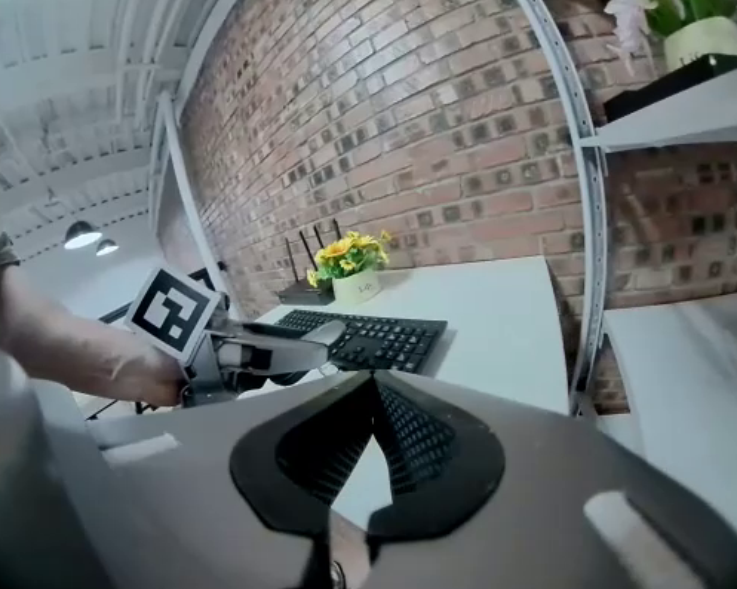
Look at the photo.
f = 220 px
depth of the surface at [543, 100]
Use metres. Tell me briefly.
From the lens, the surface at [543, 100] is about 0.296m away.
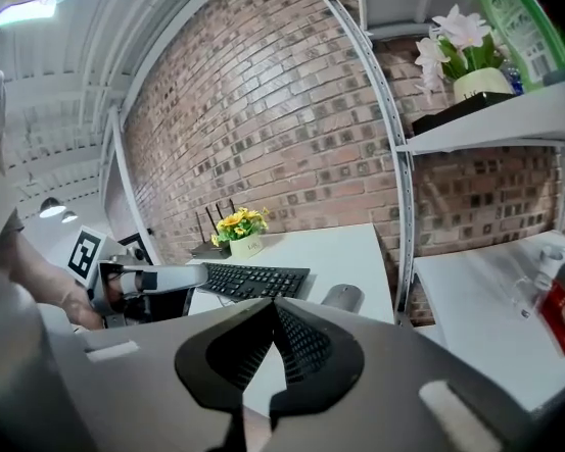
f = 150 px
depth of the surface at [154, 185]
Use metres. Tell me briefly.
From the lens, the surface at [154, 185] is about 1.141m away.
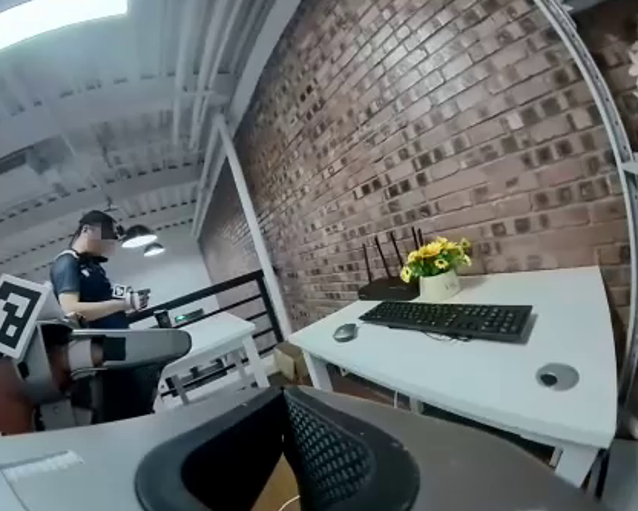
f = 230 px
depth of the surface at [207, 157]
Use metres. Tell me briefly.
From the lens, the surface at [207, 157] is about 2.561m away.
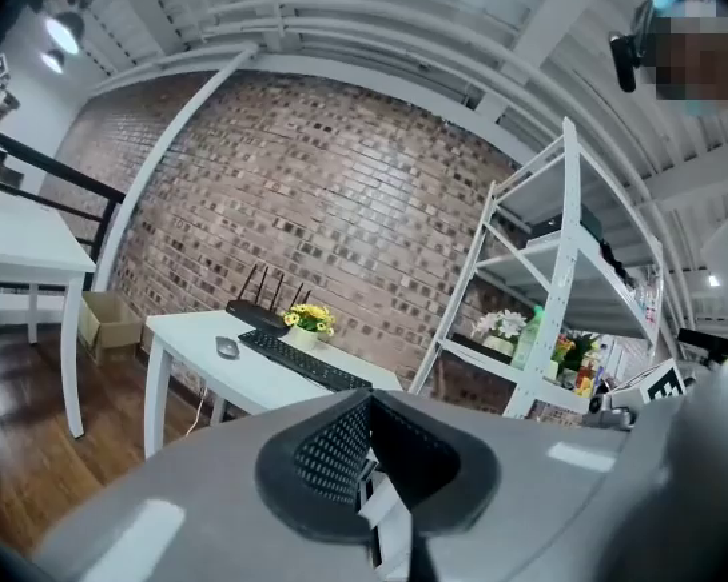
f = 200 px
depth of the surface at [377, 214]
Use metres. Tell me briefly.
From the lens, the surface at [377, 214] is about 1.016m away.
